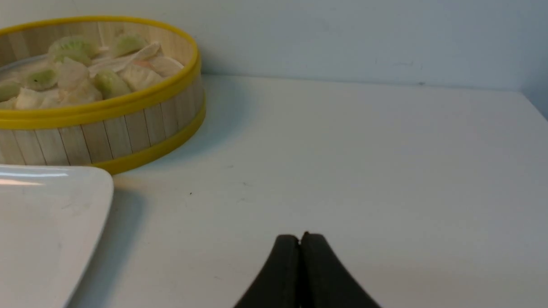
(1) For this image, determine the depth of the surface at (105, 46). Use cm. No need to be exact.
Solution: 57 centimetres.
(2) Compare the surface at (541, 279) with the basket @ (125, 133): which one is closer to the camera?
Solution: The surface at (541, 279).
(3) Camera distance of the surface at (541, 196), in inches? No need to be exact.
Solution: 15 inches.
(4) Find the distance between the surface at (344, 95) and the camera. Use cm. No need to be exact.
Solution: 55 centimetres.
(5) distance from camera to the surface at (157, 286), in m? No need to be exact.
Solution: 0.29 metres.
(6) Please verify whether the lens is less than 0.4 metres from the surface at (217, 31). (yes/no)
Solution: No.
